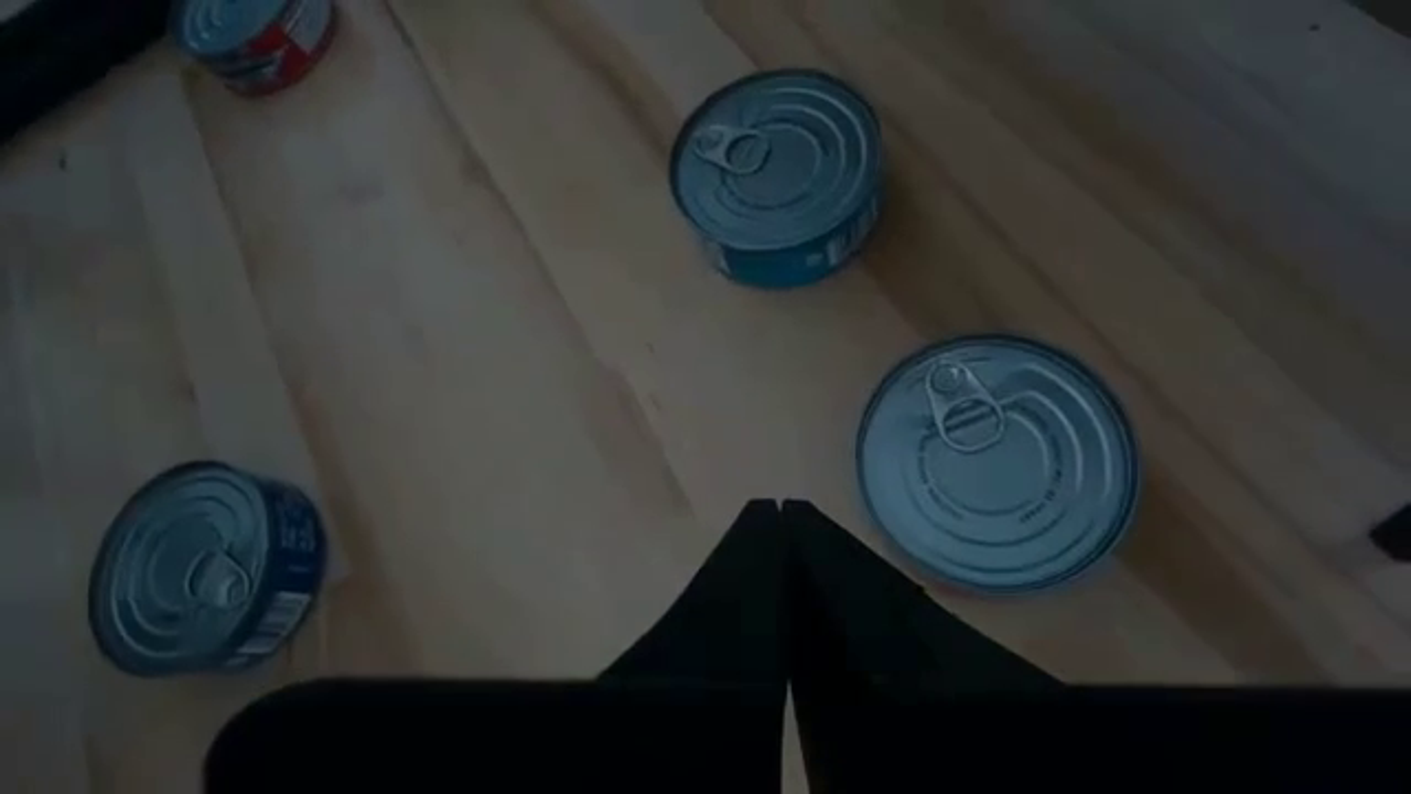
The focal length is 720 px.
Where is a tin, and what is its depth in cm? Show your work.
Position in the image: (212, 552)
Edge pixels: (102, 544), (308, 610)
Span in pixels = √((308 - 102)² + (610 - 544)²) = 216 px
Real span ≈ 8.9 cm
Depth = focal length · real span / span in pixels = 720 · 8.9 / 216 = 29.7 cm
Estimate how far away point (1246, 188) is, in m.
0.269
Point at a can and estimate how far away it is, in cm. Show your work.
Position in the image: (777, 153)
Edge pixels: (776, 71), (776, 287)
Span in pixels = 287 - 71 = 216 px
Real span ≈ 9.1 cm
Depth = focal length · real span / span in pixels = 720 · 9.1 / 216 = 30.3 cm
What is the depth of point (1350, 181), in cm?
26.1
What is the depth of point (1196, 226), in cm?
26.8
